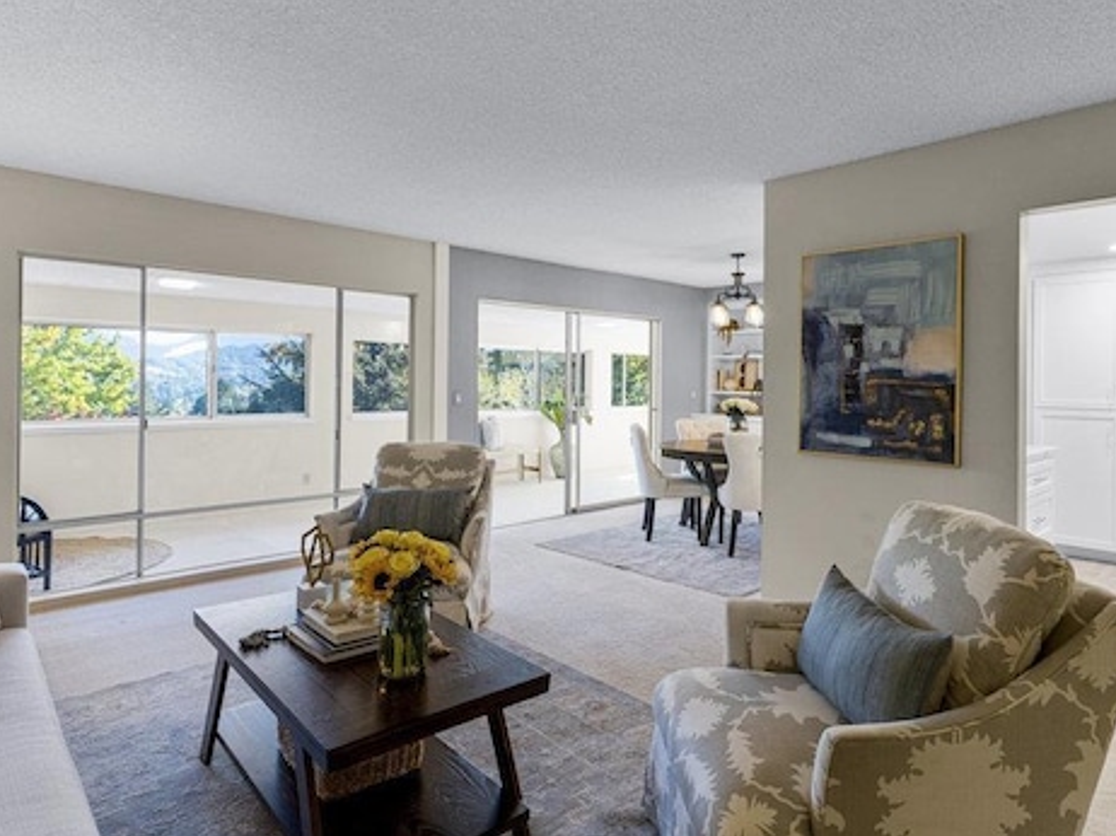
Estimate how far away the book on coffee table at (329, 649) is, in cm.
211.7
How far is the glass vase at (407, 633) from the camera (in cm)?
195.0
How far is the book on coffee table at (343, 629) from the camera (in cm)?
215.8
